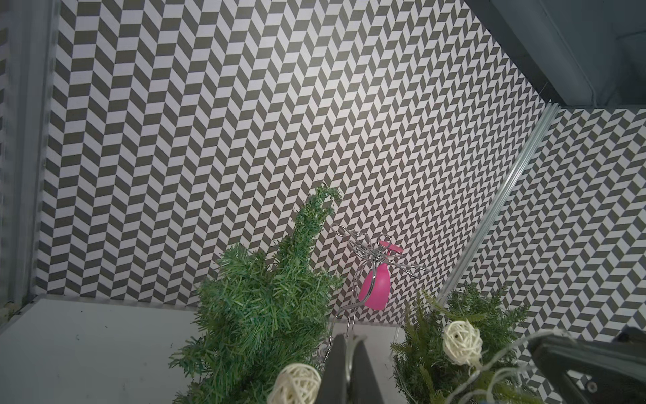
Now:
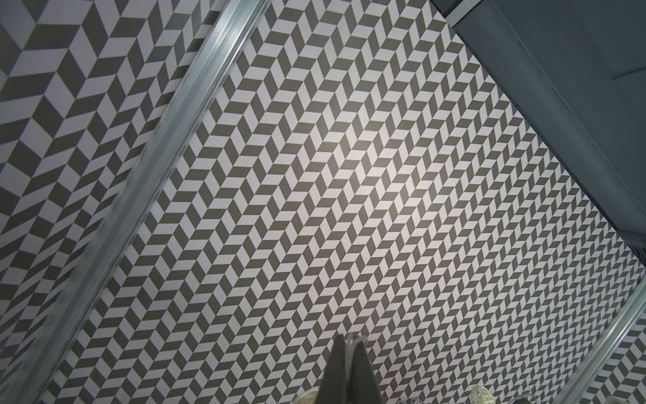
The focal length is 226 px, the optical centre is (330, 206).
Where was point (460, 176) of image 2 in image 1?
[364, 14]
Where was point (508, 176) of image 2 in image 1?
[410, 9]
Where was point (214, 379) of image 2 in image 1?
[188, 229]
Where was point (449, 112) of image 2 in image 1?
out of view
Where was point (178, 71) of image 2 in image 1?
out of view
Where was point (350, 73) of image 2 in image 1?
out of view
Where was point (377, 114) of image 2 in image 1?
out of view
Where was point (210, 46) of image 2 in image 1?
out of view
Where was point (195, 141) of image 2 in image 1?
out of view
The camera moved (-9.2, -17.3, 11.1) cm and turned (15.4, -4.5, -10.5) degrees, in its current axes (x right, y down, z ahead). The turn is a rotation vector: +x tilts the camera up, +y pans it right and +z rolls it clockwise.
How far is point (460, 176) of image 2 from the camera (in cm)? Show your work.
Same point in image 1: (364, 14)
Lens distortion: small, but non-square pixels can throw off triangulation
Depth ~ 46.7 cm
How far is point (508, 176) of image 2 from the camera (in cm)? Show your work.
Same point in image 1: (410, 9)
Lens distortion: small, but non-square pixels can throw off triangulation
Depth ~ 48.8 cm
